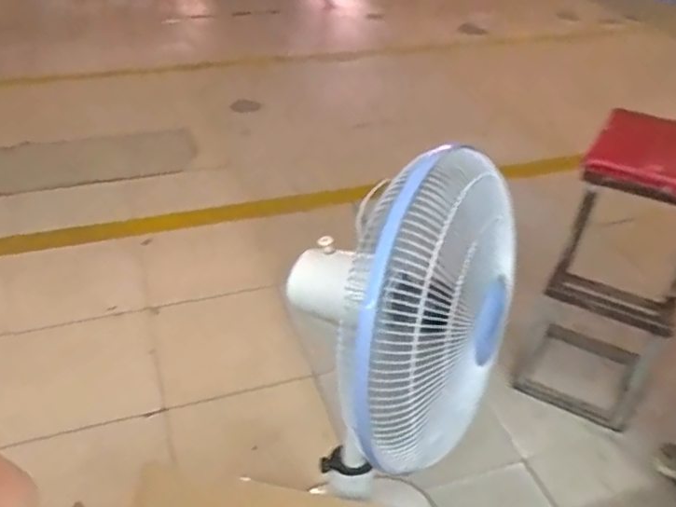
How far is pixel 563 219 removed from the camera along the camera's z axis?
74.17 inches

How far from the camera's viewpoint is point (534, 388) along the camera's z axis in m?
1.71

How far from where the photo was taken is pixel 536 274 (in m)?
1.89

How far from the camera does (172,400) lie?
1663mm

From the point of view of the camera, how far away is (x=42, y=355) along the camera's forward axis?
1759 mm

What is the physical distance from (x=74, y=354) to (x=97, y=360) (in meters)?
0.08

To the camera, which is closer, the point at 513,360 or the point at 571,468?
the point at 571,468

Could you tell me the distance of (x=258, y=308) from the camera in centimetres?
188.0

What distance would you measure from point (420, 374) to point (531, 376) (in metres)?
1.14

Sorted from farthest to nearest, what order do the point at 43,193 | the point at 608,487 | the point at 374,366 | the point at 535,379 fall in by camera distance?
the point at 43,193, the point at 535,379, the point at 608,487, the point at 374,366

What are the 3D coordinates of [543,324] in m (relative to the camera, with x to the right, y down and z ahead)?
(0.568, 0.198, 1.750)

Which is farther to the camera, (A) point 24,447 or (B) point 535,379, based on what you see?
(B) point 535,379

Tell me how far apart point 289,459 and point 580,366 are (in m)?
0.85

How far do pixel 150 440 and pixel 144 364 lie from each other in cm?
23.3

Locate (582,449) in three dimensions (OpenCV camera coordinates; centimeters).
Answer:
(61.3, 49.3, 158.8)

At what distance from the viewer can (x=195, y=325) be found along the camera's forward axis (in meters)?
1.86

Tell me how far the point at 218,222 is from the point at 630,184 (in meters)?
1.51

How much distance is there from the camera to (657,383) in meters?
2.06

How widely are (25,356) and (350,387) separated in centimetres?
138.6

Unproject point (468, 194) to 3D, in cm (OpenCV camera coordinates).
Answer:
(15.1, -6.8, 72.9)

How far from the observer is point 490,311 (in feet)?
2.60

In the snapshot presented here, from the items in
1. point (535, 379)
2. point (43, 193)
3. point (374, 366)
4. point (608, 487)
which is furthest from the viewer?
point (43, 193)

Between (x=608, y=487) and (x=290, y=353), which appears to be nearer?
(x=608, y=487)
